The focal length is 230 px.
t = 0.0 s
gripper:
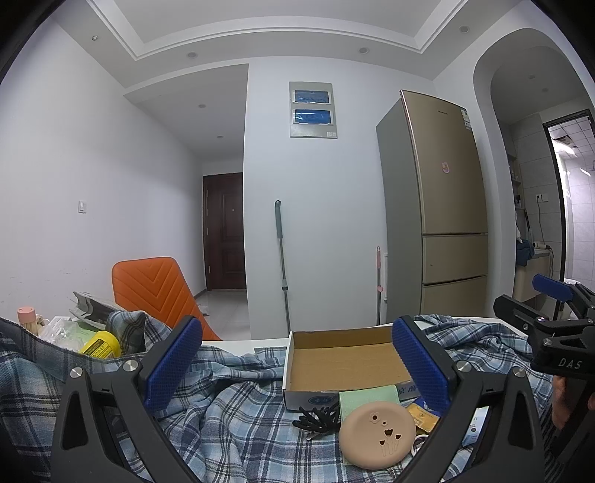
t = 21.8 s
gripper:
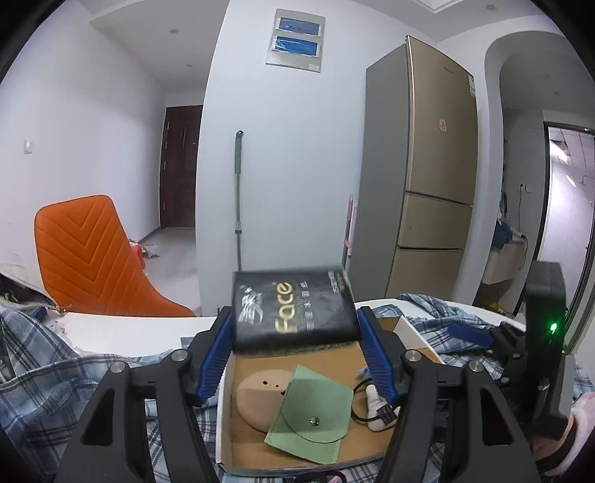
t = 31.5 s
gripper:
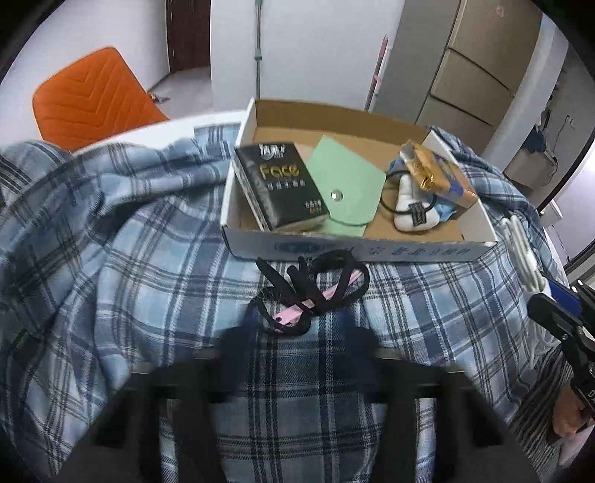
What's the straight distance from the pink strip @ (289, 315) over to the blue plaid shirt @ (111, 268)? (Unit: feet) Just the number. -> 0.4
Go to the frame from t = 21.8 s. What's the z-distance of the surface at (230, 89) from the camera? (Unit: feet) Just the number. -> 3.3
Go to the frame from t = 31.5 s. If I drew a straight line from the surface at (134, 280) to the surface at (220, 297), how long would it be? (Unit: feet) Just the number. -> 0.2
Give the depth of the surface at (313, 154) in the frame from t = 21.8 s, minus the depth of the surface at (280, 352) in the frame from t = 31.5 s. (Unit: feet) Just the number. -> 3.6
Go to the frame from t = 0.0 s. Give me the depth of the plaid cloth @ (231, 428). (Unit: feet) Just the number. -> 0.7
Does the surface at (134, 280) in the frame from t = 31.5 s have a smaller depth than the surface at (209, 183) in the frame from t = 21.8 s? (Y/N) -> Y
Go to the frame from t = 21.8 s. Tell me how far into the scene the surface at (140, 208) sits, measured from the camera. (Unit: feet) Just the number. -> 8.9
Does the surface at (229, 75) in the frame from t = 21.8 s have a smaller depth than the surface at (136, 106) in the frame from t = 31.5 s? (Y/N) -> N
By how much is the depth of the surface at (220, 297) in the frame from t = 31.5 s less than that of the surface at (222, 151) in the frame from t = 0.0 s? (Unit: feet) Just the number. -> 11.2
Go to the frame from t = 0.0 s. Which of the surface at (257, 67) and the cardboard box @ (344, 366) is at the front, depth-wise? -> cardboard box @ (344, 366)
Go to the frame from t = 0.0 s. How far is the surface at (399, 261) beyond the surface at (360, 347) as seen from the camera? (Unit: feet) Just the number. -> 2.9
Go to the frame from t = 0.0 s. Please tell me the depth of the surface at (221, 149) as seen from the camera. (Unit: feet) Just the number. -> 11.3
